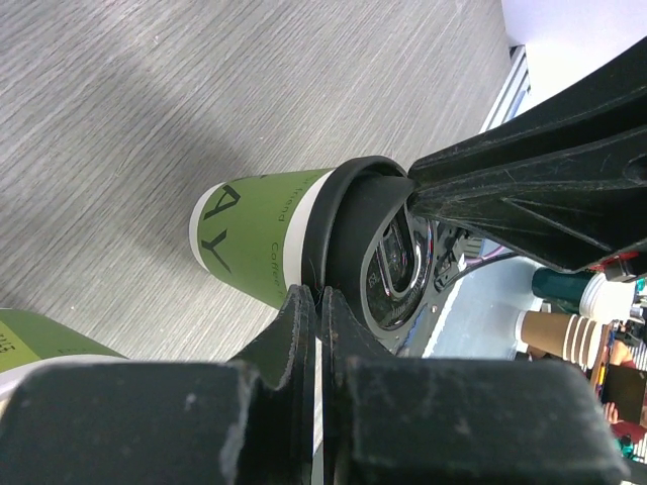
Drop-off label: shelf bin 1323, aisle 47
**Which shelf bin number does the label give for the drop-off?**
Bin 1323

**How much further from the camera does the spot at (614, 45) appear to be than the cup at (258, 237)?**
381 millimeters.

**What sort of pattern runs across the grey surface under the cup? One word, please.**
Woodgrain

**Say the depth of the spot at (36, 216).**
173 millimeters.

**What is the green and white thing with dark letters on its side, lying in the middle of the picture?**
A paper cup

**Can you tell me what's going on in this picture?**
Black gripper fingers are close around a black-rimmed object at the open end of a green and white cup lying on a grey woodgrain surface, with more cups and clutter off to the right.

